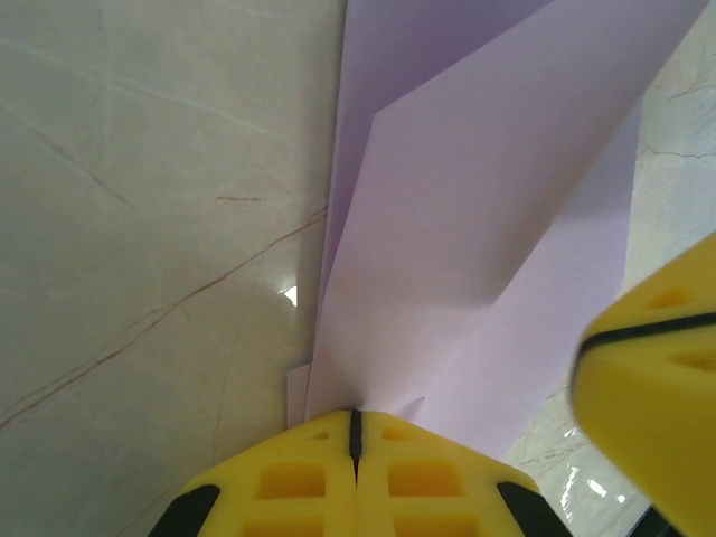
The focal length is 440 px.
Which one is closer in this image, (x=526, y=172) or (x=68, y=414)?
(x=68, y=414)

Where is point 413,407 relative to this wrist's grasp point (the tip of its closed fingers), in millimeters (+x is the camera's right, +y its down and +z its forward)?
(14, -3, 10)

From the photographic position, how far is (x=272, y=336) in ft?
0.250

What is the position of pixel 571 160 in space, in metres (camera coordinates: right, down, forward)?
(0.055, -0.028, 0.110)

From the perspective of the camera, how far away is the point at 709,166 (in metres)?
0.169

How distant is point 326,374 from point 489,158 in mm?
55

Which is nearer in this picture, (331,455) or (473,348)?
(331,455)

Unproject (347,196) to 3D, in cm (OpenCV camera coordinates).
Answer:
(-0.1, -1.3, 7.6)

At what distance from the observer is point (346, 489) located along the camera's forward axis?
6.2cm

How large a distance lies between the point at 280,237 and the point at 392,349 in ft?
0.118

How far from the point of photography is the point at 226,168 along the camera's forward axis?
63 millimetres

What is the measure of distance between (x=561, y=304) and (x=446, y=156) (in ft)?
0.233

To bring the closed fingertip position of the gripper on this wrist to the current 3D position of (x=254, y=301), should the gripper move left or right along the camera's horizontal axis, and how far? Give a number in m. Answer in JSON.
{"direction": "left", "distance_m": 0.017}

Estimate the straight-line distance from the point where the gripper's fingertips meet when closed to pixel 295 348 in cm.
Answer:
2.7

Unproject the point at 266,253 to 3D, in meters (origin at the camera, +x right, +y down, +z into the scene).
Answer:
(-0.014, -0.003, 0.071)

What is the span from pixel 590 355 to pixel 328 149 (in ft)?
0.167

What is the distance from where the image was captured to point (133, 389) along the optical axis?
6.5cm

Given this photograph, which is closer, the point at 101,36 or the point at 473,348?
the point at 101,36

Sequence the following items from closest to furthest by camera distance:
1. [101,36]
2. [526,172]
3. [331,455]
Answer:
1. [101,36]
2. [331,455]
3. [526,172]

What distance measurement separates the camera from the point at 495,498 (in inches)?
2.32

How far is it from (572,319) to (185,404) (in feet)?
0.382

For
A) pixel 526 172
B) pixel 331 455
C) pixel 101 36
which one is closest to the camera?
pixel 101 36

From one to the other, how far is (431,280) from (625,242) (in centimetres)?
9.2

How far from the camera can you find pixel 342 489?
2.44 inches

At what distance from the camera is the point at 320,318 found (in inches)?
3.16

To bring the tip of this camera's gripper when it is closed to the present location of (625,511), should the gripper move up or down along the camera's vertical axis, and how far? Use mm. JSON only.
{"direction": "down", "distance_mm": 106}

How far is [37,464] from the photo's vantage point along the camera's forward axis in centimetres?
6.0
